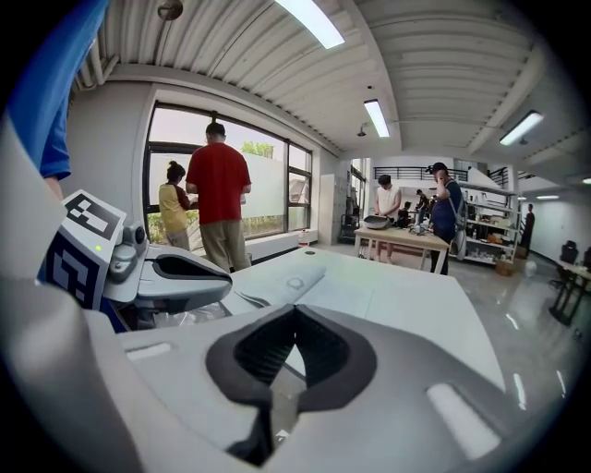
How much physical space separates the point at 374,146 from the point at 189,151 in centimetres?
449.9

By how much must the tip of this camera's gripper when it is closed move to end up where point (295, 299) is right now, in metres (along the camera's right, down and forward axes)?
(0.003, 0.119, 0.256)

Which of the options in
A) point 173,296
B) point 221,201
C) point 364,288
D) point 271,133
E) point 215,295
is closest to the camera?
point 173,296

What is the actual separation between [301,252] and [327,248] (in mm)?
2839

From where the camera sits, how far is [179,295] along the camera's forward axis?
0.104m

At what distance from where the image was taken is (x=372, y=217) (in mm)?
1848

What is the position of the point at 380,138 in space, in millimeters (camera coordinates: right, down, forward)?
(2153, -2560, 2834)

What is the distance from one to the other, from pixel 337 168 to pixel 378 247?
3.117 m

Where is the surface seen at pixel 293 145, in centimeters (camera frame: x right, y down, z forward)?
(-10.8, -225.4, 306.5)

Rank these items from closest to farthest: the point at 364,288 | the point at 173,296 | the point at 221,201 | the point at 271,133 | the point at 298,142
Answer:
the point at 173,296, the point at 364,288, the point at 221,201, the point at 271,133, the point at 298,142

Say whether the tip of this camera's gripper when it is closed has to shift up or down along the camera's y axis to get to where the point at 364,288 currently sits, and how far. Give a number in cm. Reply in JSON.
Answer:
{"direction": "down", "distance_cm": 11.5}

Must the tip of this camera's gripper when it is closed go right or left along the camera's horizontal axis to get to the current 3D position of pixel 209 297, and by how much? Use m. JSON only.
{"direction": "left", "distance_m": 0.092}

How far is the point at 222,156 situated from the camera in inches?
38.47

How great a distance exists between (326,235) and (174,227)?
3.238 m

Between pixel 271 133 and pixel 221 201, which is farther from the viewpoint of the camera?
pixel 271 133

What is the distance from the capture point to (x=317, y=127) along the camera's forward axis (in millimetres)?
2782

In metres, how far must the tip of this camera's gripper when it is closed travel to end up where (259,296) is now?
0.302

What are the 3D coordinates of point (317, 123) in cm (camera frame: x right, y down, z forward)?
(43.6, -253.2, 257.8)

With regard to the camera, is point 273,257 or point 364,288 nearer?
point 364,288

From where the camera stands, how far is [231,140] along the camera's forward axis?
2001mm

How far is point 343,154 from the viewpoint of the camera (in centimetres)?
407.8

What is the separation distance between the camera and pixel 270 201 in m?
2.869

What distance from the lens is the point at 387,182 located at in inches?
76.62

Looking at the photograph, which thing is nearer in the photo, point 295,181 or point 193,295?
point 193,295

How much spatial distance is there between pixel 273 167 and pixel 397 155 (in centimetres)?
342.7

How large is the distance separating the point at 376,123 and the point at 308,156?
2072 millimetres

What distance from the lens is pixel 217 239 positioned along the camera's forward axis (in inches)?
44.56
